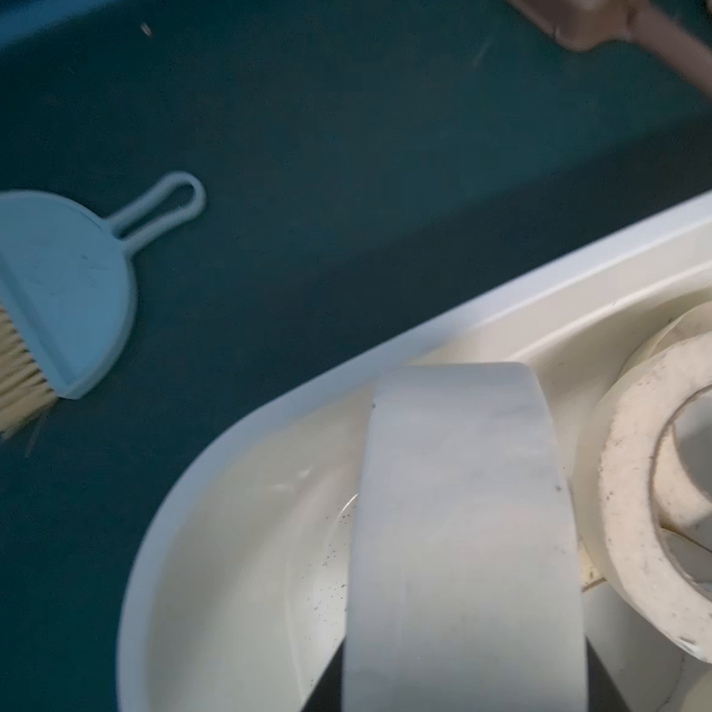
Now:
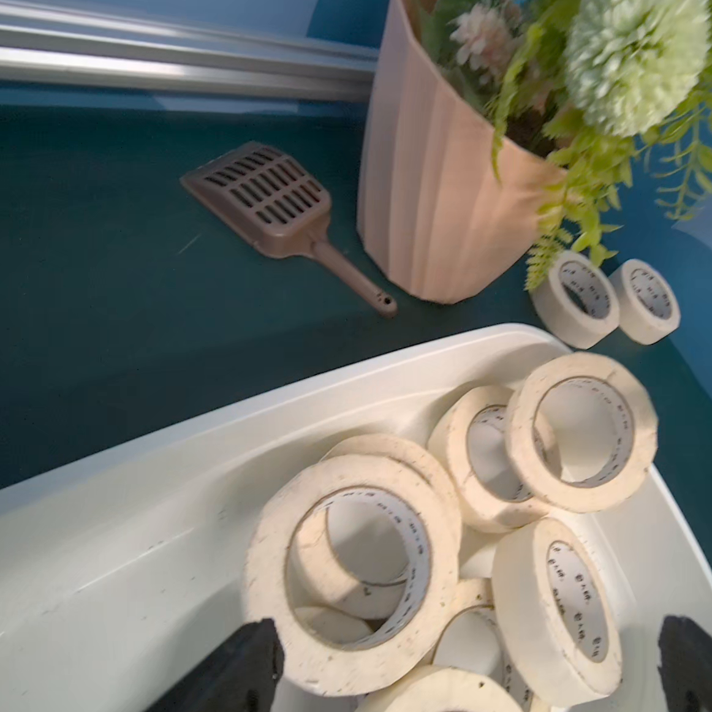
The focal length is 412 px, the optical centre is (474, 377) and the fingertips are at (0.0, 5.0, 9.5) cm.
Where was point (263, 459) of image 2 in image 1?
[584, 334]
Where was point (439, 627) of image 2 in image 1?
out of view
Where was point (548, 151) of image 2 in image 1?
out of view
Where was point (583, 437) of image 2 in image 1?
out of view
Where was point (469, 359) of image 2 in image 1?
out of view
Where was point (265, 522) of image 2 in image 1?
[621, 419]
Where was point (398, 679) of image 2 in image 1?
out of view
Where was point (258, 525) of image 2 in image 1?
[612, 421]
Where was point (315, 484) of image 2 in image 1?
[687, 370]
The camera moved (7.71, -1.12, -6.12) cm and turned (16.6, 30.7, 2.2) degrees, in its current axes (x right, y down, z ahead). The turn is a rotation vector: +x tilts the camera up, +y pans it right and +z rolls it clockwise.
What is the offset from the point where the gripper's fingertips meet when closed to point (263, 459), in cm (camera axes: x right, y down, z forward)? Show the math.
Match in image 1: (584, 334)
Lens distortion: small
Corrected for the turn = (584, 334) rotated by (-16.6, -30.7, -2.2) degrees = (357, 458)
Disparity in x = 357 - 263 = 94 px
Pixels from centre = 357 - 474 = -117 px
Depth = (focal length × move right - pixels from centre × move ahead) / disparity = (412 × 7.71 - (-117) × (-6.12)) / 94 = (3176.52 - 716.04) / 94 = 2460.48 / 94 = 26.2 cm
Right of the camera ≈ -13.4 cm
Down from the camera ≈ 4.8 cm
Offset = (right, down, depth) - fingertips = (-13.4, 4.8, 26.2) - (0.0, 5.0, 9.5) = (-13.4, -0.2, 16.7) cm
Would closing now pinch that exact spot? no
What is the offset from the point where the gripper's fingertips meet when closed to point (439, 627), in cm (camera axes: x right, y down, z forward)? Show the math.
Match in image 1: out of view, so can't triangulate
Depth by eye ≈ 22.5 cm
Right of the camera ≈ -1.9 cm
Down from the camera ≈ 12.8 cm
Offset = (right, down, depth) - fingertips = (-1.9, 12.8, 22.5) - (0.0, 5.0, 9.5) = (-1.9, 7.8, 13.0) cm
Would closing now pinch that exact spot? no
